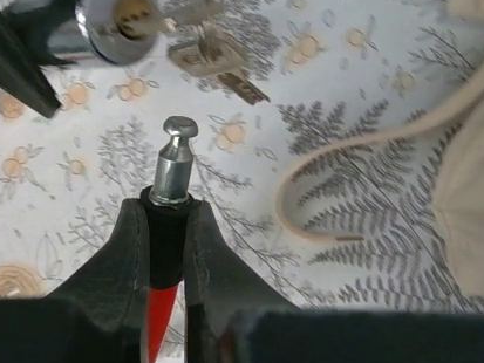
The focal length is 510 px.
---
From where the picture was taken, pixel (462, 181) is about 25.3 centimetres away.
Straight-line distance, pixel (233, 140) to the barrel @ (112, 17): 16.3 centimetres.
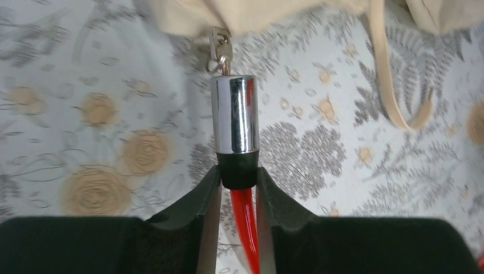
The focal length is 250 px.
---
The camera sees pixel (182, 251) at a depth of 5.1 centimetres.
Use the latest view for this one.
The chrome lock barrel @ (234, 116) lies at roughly 12.4 centimetres from the camera.
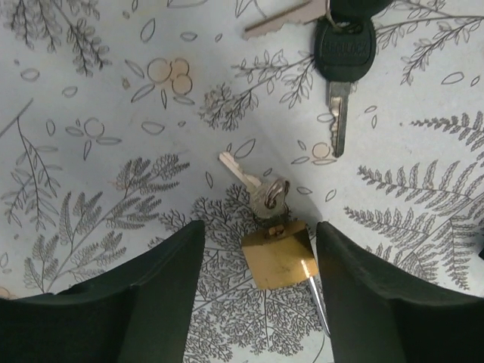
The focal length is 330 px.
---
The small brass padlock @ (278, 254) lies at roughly 14.0 centimetres from the camera.
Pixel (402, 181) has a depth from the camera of 13.9 centimetres.
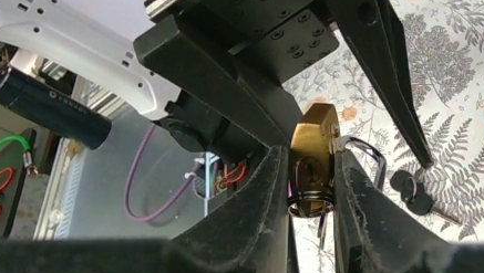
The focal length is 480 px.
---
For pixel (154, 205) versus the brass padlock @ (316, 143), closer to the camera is the brass padlock @ (316, 143).
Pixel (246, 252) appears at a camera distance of 7.0 centimetres.
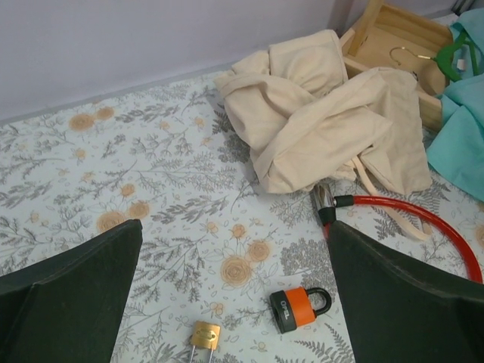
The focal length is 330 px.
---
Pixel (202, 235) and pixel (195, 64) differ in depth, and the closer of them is pixel (202, 235).
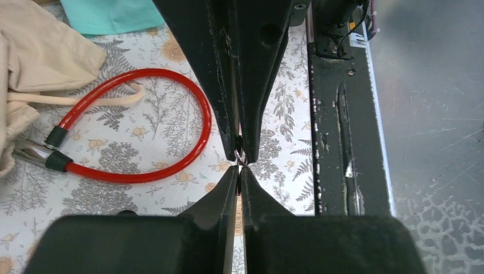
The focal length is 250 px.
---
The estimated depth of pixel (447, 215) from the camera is 40.1 centimetres.
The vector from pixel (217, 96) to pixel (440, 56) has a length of 61.8 centimetres.
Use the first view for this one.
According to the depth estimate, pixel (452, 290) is 26.6 centimetres from the camera.
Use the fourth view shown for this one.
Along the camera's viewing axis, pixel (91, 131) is 96.2 centimetres out.
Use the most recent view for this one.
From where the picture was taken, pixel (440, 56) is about 52.1 centimetres away.
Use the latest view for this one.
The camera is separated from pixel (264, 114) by 40.2 centimetres.
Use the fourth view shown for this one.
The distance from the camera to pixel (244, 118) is 21.0 centimetres.
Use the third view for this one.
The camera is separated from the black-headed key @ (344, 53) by 11.6 centimetres.
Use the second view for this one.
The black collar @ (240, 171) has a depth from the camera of 12.9 centimetres.
